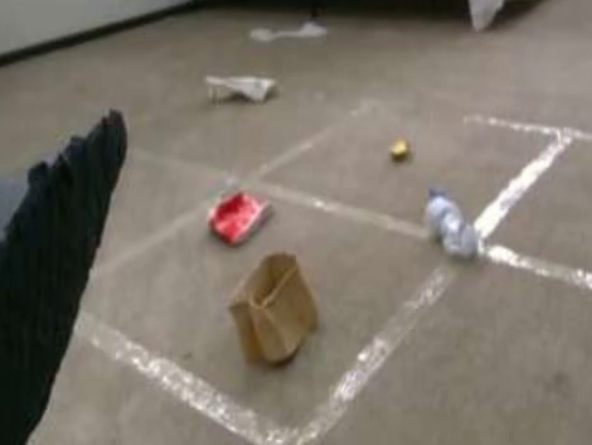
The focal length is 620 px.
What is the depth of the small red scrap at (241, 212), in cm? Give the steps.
Real size ≈ 11.8 cm
Endpoints: (218, 236), (256, 198)
Size in the image = sqrt((256 - 218)^2 + (236 - 198)^2) = 54 px
Depth = focal length * real size / size in the image = 620 * 11.8 / 54 = 135.5 cm
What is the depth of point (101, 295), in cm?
115.3
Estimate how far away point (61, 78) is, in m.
2.655
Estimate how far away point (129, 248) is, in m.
1.298
